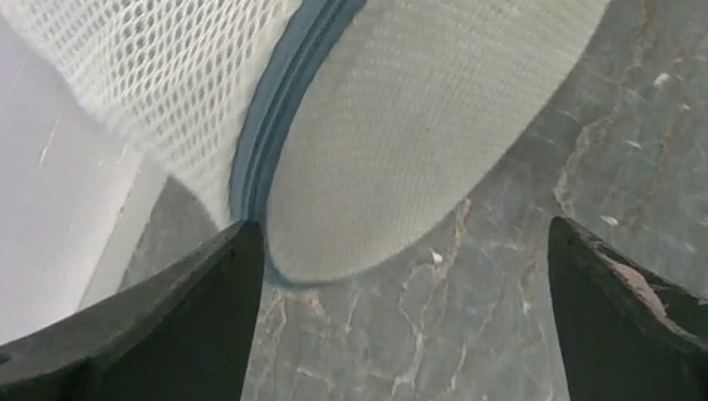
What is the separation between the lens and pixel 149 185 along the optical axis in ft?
1.23

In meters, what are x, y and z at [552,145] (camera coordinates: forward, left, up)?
(0.261, -0.083, 0.023)

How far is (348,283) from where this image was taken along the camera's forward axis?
32.1cm

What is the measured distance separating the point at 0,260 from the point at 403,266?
0.701 ft

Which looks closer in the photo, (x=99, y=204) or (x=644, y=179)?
(x=644, y=179)

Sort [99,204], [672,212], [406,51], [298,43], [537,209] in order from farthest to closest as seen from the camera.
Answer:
[99,204] → [537,209] → [672,212] → [406,51] → [298,43]

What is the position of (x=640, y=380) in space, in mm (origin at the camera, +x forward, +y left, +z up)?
(87, -39, -25)

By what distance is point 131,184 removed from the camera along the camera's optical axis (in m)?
0.38

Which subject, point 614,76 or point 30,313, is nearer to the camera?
point 614,76

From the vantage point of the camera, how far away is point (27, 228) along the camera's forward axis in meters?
0.36

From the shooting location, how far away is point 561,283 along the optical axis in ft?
0.43

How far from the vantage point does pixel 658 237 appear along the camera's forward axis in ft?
0.81

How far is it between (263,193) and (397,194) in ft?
0.23

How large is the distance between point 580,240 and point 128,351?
0.08 m

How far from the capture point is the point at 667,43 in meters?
0.23

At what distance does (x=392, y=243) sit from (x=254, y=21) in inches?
4.95

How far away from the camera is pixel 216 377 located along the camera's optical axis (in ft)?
0.38

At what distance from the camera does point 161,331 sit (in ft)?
0.30

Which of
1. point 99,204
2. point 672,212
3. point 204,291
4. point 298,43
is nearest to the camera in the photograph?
point 204,291

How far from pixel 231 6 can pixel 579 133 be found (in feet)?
0.54

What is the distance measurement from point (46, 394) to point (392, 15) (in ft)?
0.34

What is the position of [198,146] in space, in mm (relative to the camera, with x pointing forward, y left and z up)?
(160, 37, 13)
